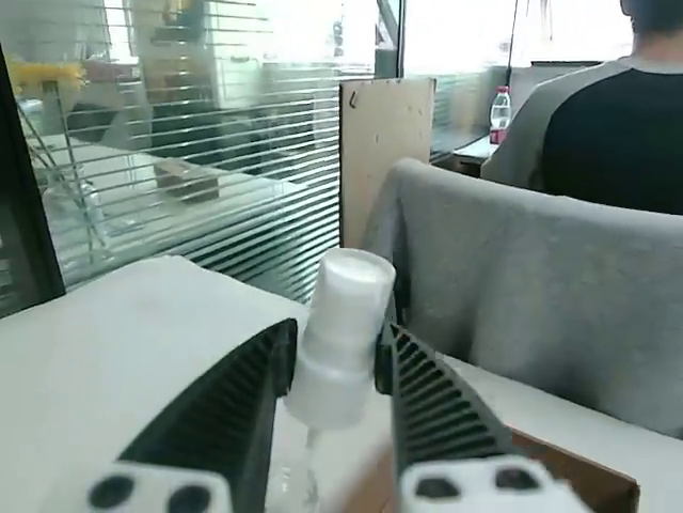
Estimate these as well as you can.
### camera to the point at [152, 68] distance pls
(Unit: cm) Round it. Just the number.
75

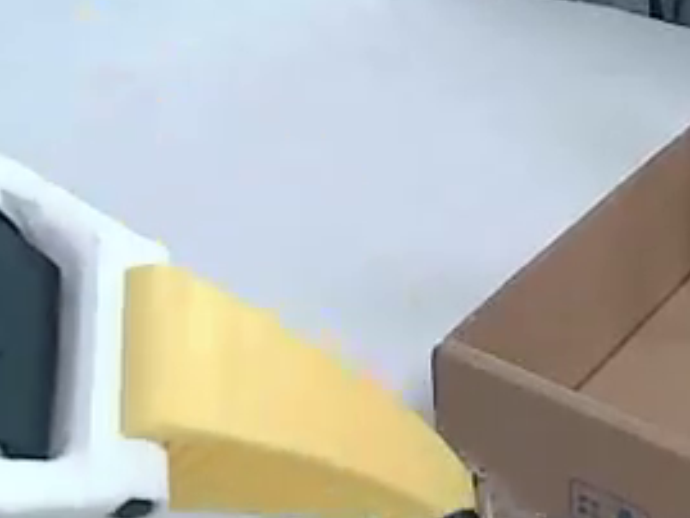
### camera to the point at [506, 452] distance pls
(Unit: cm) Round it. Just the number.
24

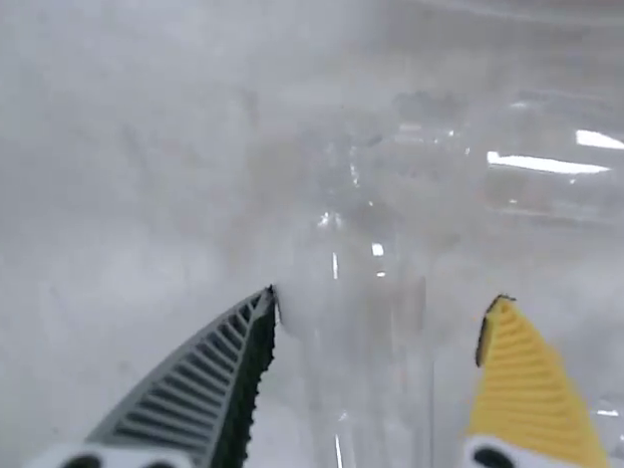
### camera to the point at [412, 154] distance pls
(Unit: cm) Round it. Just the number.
13

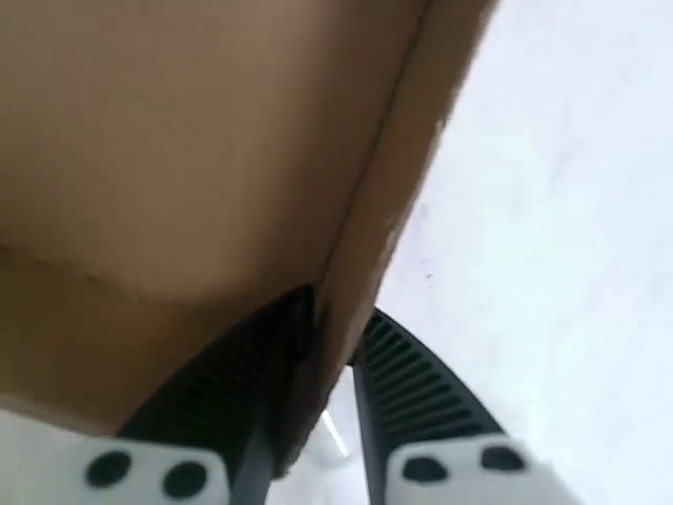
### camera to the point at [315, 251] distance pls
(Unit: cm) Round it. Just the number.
14

